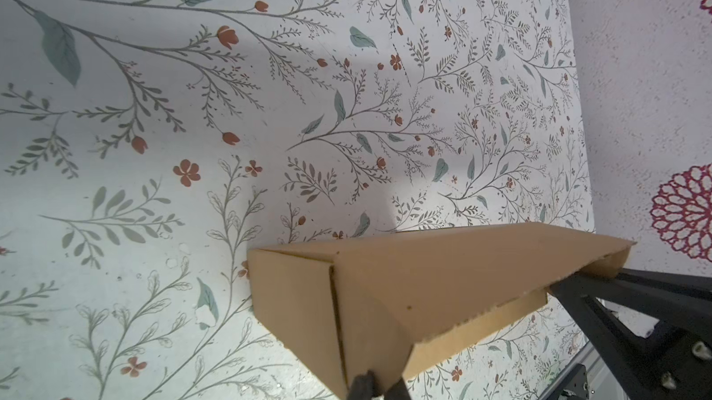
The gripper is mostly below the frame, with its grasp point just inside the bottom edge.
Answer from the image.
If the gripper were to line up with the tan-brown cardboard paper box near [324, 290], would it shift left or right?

left

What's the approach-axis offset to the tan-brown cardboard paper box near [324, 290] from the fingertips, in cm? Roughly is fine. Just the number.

4

